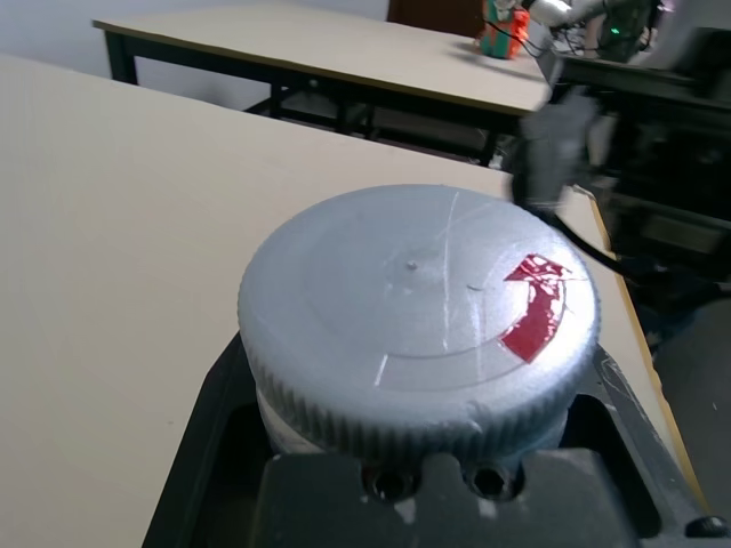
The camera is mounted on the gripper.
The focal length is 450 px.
farther-by the spot at (498, 217) vs the spot at (323, 496):
3 centimetres
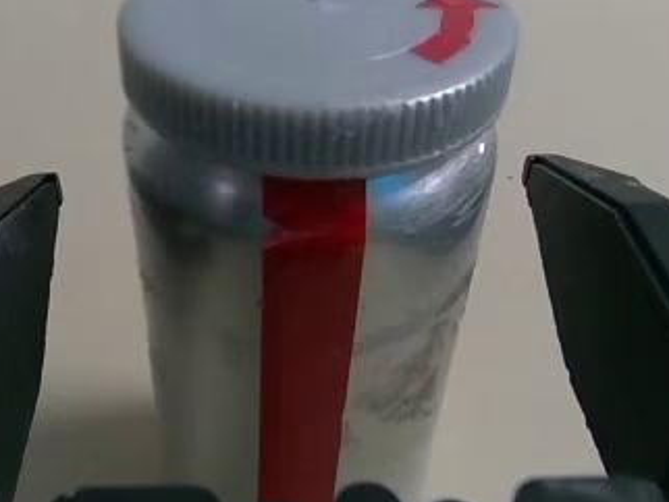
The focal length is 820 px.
farther-by the spot at (119, 403) vs the spot at (636, 266):
11 centimetres
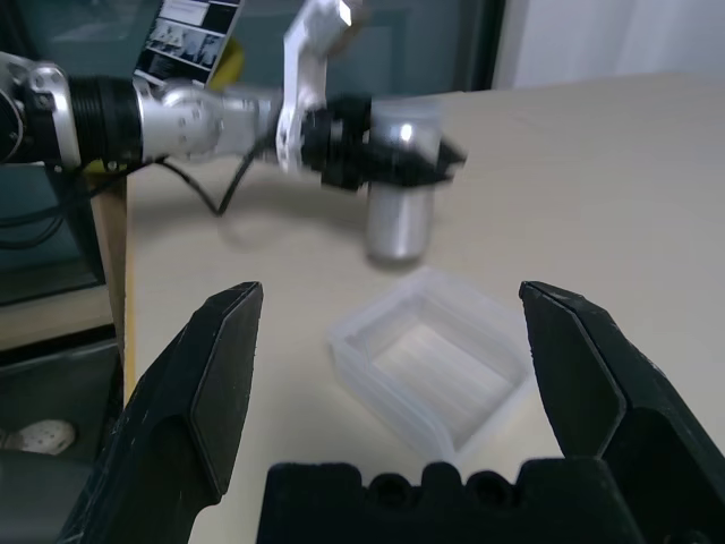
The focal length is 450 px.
farther-by the spot at (156, 67) vs the spot at (22, 490):
35 centimetres
